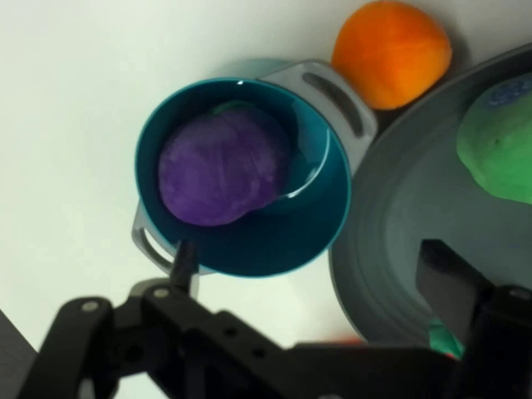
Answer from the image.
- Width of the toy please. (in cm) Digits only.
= 8.1
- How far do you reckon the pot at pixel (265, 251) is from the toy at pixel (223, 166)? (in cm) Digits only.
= 6.4
